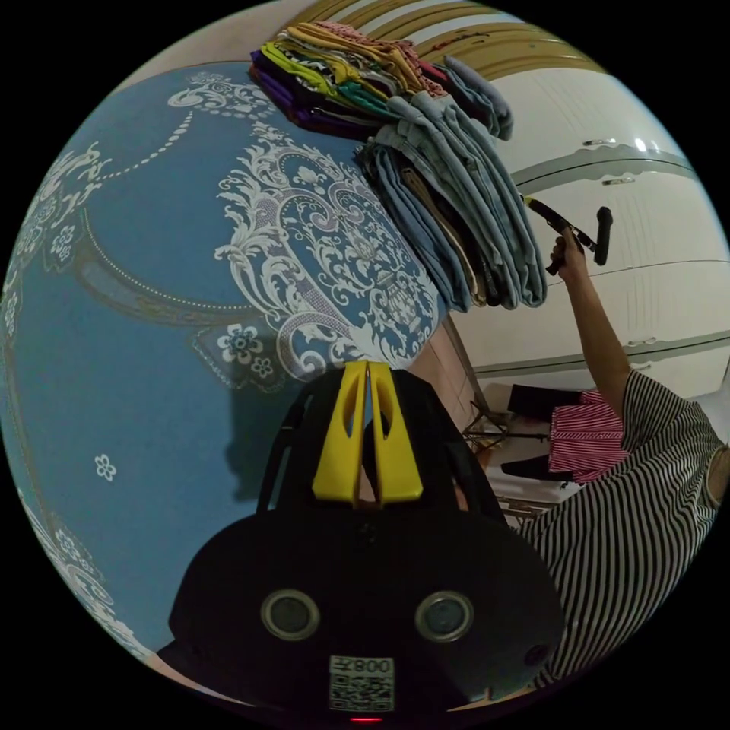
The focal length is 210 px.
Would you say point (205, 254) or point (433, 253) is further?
point (433, 253)

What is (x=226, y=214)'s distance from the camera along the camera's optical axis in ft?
0.826

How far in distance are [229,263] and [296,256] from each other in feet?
0.394

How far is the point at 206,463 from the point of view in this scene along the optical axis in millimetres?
223

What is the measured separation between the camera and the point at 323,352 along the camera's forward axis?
1.174 feet

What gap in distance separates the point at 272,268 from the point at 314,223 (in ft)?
0.501

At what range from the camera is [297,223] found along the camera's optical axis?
341 millimetres

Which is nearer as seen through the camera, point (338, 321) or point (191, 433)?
point (191, 433)

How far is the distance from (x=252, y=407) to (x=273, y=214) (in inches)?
13.52

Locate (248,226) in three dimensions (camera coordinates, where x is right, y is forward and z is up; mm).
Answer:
(-206, 280, 248)

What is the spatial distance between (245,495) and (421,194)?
0.773 meters

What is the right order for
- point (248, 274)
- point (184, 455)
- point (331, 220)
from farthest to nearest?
point (331, 220) → point (248, 274) → point (184, 455)

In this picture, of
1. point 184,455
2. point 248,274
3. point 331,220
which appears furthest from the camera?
point 331,220

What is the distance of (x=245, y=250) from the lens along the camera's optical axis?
279 mm

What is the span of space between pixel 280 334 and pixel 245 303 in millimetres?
73

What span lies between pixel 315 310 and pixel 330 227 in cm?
20.4

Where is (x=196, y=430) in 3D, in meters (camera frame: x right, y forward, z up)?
(-0.227, 0.222, -0.075)

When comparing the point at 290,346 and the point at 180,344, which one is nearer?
the point at 180,344

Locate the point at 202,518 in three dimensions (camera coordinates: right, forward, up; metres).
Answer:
(-0.233, 0.201, -0.202)

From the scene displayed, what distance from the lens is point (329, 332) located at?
0.369 metres

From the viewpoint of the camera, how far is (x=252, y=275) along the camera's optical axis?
11.32 inches

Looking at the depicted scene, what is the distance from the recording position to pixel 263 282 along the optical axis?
299 millimetres

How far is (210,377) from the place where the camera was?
0.242 metres
